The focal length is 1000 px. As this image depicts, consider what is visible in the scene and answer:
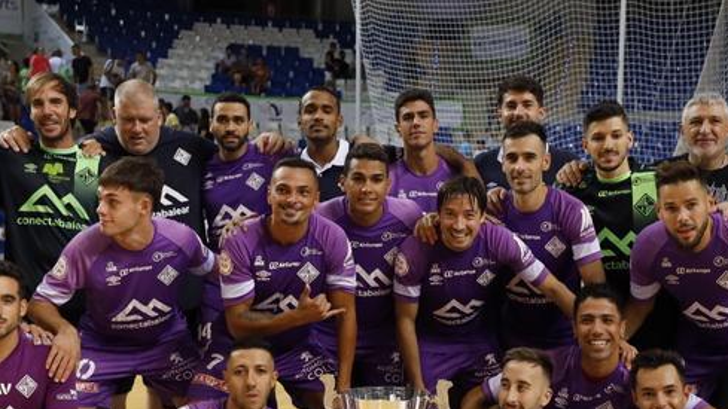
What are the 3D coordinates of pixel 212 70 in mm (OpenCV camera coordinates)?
(-3660, -3201, 25360)

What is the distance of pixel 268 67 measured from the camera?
26.2 m

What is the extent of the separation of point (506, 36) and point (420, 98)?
12.9m

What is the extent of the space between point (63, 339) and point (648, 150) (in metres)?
13.5

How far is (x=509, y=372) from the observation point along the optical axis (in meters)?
3.70

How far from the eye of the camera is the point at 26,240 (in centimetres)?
514

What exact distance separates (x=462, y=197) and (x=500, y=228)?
0.33 meters

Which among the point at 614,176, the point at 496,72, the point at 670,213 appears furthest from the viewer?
the point at 496,72

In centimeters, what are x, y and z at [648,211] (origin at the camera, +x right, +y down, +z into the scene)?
(134, 4, 469)

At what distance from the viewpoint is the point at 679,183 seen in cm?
400

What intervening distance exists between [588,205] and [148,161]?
2072mm

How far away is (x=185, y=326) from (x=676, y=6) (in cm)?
1718

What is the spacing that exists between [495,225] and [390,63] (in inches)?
393

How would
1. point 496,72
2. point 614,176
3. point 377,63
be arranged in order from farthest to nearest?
point 496,72
point 377,63
point 614,176

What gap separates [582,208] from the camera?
14.6ft

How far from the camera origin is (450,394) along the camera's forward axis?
4943mm

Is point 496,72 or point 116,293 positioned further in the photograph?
point 496,72

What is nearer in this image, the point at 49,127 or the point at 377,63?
the point at 49,127

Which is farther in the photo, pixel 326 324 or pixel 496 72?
pixel 496 72

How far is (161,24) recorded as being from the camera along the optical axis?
25932 mm

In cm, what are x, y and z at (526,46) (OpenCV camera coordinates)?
(280, -267, 1747)

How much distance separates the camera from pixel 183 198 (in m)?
5.22

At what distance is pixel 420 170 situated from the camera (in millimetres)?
5067
